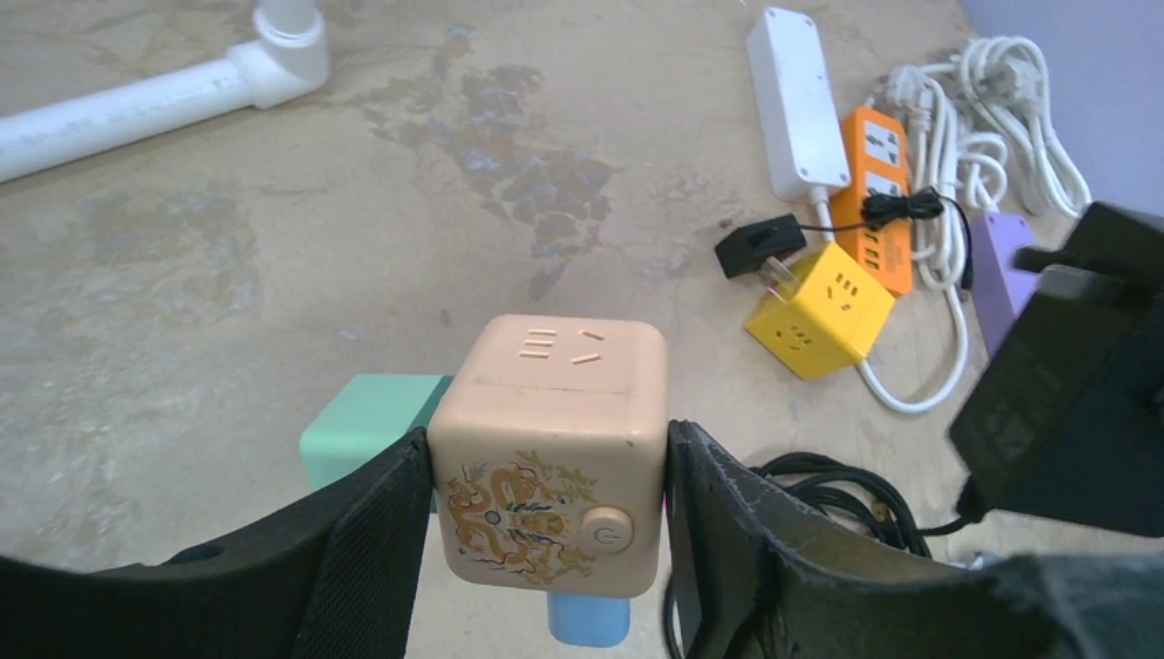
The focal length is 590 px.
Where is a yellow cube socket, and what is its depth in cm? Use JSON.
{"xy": [820, 309], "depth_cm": 35.2}
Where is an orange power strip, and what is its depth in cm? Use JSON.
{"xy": [879, 192], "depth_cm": 43.0}
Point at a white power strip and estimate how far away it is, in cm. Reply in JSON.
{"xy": [796, 96], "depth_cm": 44.5}
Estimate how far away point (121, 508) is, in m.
0.265
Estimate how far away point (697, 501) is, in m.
0.116
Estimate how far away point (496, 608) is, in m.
0.303
